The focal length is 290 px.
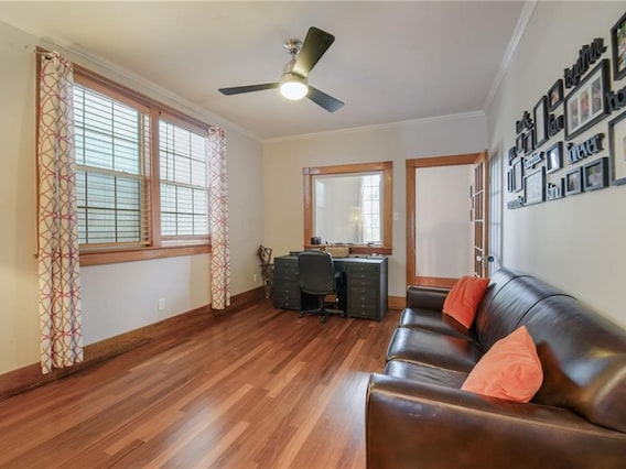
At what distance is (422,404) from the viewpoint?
3.23ft

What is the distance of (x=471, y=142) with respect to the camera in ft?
12.7

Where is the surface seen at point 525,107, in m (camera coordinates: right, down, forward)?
(1.60, -0.96, 2.17)

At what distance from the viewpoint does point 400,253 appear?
4.23m

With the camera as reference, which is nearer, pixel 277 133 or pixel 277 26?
pixel 277 26

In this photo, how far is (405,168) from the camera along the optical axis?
417 cm

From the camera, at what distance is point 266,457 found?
1499 mm

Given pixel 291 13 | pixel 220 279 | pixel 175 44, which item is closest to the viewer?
pixel 291 13

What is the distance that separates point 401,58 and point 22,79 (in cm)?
298

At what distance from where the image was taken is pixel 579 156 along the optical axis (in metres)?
1.33

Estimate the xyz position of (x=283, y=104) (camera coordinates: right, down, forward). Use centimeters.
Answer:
(-35, -158, 351)

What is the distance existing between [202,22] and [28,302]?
2.43 meters

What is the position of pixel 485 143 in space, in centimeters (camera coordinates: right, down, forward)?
(228, -120, 380)

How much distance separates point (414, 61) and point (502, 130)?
1.14 metres

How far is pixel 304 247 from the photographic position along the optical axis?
15.8ft

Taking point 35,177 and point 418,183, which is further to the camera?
point 418,183

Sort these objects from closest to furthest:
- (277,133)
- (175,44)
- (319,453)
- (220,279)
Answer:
1. (319,453)
2. (175,44)
3. (220,279)
4. (277,133)

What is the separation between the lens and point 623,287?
1.05 meters

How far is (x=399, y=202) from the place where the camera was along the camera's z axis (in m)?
4.21

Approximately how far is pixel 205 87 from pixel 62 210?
5.93ft

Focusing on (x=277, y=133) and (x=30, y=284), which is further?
(x=277, y=133)

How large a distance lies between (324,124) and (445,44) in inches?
83.2

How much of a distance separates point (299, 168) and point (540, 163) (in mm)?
3497
